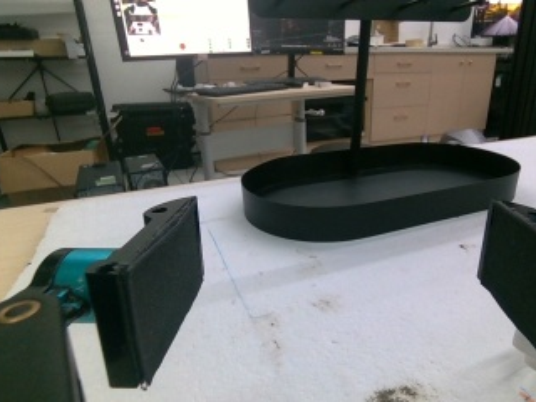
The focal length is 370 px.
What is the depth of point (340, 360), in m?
0.18
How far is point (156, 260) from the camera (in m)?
0.07
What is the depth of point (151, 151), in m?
2.72
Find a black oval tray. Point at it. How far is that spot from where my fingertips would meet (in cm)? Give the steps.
Where the fingertips would meet: at (336, 225), depth ≈ 11.4 cm
Black oval tray: at (337, 196), depth ≈ 38.8 cm
Ahead = object depth − fingertip depth = 38.8 − 11.4 = 27.4 cm
Right of the fingertips ≈ 2.5 cm
Down from the fingertips ≈ -1.2 cm
Distance = √(ahead² + right² + down²) = √(27.4² + 2.5² + (-1.2)²) = 27.5 cm
